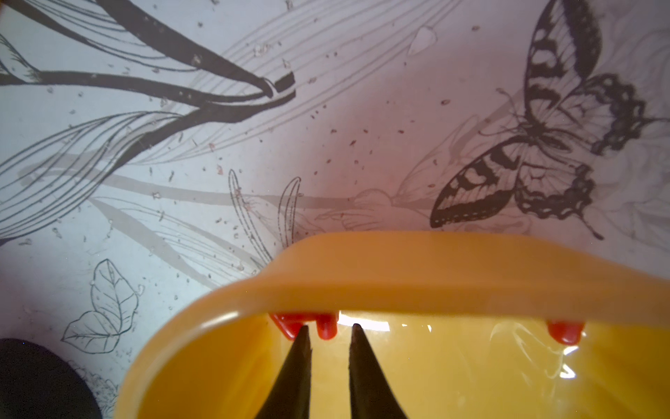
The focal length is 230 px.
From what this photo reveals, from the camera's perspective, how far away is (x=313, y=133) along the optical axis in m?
0.100

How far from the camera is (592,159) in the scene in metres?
0.090

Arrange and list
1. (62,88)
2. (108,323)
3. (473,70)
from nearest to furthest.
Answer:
1. (473,70)
2. (62,88)
3. (108,323)

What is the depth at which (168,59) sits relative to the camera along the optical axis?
0.333ft

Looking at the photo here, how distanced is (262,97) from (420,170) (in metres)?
0.072

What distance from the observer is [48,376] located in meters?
0.136

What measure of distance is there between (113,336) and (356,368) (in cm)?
14.8

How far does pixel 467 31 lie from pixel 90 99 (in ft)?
0.538

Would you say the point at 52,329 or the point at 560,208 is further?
the point at 52,329

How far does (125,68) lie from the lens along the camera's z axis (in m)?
0.105

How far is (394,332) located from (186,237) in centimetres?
11.0

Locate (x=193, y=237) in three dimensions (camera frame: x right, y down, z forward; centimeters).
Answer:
(-6.7, 1.5, 11.7)

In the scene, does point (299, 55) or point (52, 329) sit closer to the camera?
point (299, 55)

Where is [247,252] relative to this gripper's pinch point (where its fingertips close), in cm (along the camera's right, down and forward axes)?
(-4.0, -2.9, 2.0)

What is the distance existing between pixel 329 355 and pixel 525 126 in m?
0.127

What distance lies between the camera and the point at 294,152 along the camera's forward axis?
10.3 cm

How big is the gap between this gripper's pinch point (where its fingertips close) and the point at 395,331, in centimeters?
3.5

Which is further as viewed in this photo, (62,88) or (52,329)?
(52,329)

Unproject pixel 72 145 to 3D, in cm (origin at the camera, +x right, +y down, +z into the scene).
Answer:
(-12.5, -2.7, 11.5)

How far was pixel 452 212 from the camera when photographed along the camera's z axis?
0.100 metres

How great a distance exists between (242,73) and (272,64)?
1.4cm

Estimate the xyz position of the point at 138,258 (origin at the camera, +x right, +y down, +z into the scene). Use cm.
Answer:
(-9.9, 2.6, 12.3)

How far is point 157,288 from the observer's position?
0.410 ft

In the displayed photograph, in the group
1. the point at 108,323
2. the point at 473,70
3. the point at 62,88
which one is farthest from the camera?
the point at 108,323

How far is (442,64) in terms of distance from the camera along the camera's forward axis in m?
0.090

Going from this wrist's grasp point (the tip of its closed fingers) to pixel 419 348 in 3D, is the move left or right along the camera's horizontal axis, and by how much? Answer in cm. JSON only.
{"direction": "right", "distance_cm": 4.2}

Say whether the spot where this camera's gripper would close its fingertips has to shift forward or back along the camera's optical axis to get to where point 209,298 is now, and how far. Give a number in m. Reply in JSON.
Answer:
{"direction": "back", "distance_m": 0.050}
